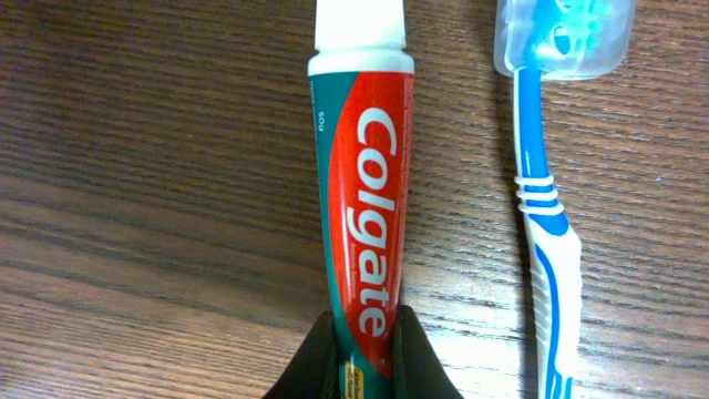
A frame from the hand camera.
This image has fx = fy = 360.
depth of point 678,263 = 3.7 in.
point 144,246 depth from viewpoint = 4.1 in.
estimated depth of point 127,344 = 4.3 in.
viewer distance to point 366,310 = 2.8 in.
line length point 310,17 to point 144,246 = 3.1 in.
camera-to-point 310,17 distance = 3.6 in.
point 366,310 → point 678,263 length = 3.4 in.
